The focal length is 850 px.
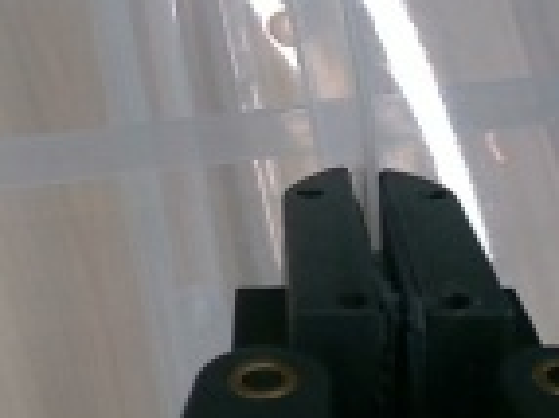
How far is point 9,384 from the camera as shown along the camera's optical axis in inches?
9.87

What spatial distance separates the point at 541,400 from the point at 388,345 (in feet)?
0.06

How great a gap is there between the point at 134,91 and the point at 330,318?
0.691 ft

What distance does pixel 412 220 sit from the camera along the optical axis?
0.10m

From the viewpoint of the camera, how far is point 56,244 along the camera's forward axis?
26.4cm

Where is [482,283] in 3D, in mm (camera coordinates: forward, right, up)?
(84, 20, -7)

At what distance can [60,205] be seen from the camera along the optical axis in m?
0.27

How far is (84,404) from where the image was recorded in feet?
0.83

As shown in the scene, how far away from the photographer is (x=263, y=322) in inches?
3.60

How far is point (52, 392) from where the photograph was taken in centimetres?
25.3

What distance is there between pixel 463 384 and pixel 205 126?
8.17 inches

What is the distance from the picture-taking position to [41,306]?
0.26 m

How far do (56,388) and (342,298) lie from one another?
189 mm

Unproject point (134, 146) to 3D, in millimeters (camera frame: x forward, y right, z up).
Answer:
(274, -46, 20)

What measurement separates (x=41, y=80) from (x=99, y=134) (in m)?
0.03

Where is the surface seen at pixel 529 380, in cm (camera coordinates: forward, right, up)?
(7.2, 2.1, -1.4)

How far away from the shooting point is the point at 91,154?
0.27 meters
